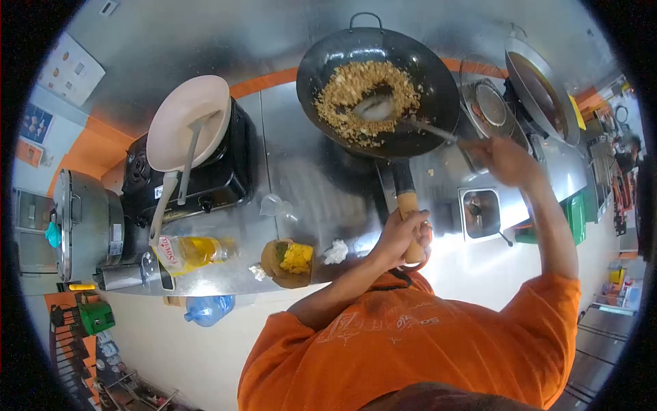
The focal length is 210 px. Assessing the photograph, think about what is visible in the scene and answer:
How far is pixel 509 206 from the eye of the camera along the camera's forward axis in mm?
694

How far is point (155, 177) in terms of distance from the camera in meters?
0.524

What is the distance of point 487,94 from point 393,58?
366 mm

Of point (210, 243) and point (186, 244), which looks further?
point (210, 243)

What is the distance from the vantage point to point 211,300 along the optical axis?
1110 millimetres

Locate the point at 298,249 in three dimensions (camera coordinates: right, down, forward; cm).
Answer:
(-10.1, 12.0, 59.0)

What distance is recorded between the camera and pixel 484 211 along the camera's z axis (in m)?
0.552

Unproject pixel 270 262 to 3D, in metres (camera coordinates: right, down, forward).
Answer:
(-0.165, 0.143, 0.521)

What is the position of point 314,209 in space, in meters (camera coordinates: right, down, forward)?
(-0.082, 0.010, 0.927)

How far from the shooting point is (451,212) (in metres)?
0.611

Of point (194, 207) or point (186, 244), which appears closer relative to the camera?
point (186, 244)

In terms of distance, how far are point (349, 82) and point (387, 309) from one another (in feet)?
1.779

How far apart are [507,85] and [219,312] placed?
1924 mm

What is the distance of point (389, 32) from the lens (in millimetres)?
415

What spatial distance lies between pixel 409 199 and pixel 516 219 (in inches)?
28.76

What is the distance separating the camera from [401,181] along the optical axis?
14.66 inches

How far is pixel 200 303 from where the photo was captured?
3.443 ft

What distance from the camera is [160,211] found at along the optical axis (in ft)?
1.166

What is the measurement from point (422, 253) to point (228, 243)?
2.008ft

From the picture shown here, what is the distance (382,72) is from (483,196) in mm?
496
